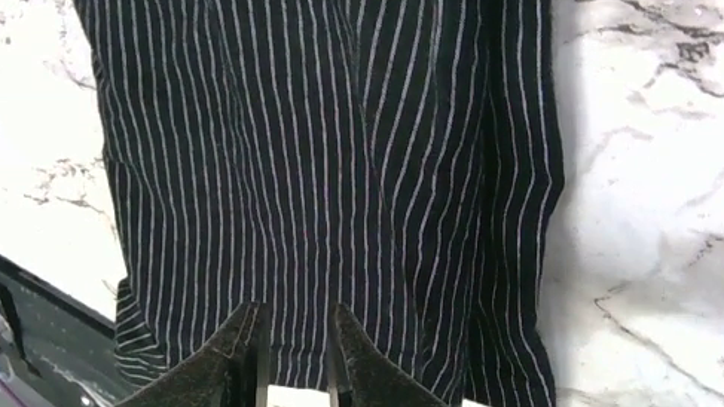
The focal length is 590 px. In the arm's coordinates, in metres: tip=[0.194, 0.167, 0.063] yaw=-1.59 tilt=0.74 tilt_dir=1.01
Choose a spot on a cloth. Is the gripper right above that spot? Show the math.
Cloth: pixel (321, 48)
Going straight down, the gripper lands at: (392, 242)
Error right in the picture ≈ -0.029 m
Error up in the picture ≈ 0.054 m
Picture right, in the arm's axes = (cos(yaw), sin(yaw)) = (cos(-1.59), sin(-1.59)) = (-0.019, -1.000)
Picture up, in the arm's axes = (-sin(yaw), cos(yaw)) = (1.000, -0.019)
Move = error right × picture right + error up × picture up = -0.029 × (-0.019, -1.000) + 0.054 × (1.000, -0.019) = (0.055, 0.028) m
Goal = tip + move = (0.194, 0.167) + (0.055, 0.028) = (0.249, 0.195) m
Length of the move = √(0.055² + 0.028²) = 0.062 m
Lined up (within 0.02 m)? 0.062 ≥ 0.02, so no
